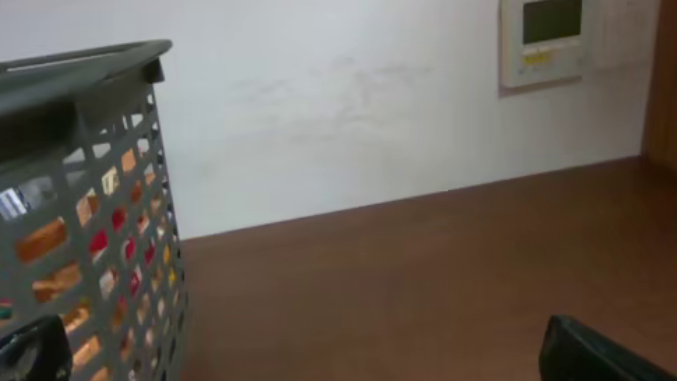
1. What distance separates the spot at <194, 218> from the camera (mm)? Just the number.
633
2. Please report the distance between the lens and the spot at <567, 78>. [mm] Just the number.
646
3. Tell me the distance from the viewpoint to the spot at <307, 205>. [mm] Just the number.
655
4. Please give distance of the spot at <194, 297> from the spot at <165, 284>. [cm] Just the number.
16
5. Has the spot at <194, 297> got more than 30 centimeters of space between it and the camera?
yes
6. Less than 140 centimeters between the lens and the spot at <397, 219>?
yes
